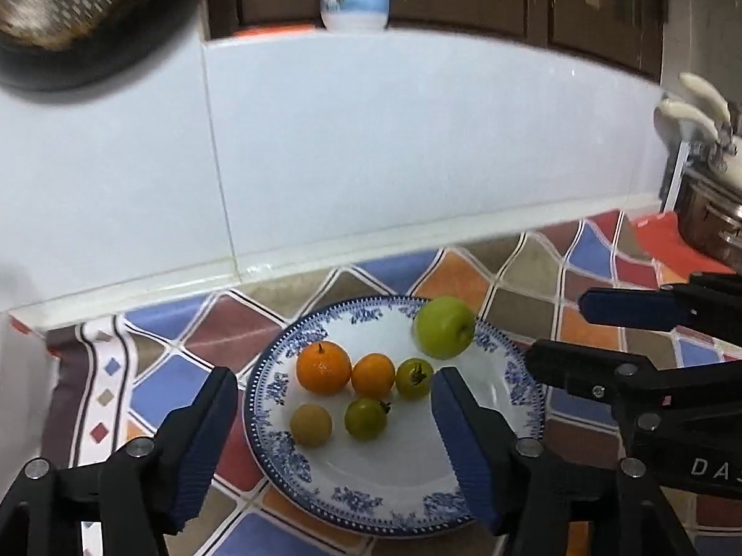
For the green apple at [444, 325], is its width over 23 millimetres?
Yes
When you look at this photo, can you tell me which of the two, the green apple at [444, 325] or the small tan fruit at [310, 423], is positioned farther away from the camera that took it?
The green apple
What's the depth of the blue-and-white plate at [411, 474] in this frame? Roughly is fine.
214 millimetres
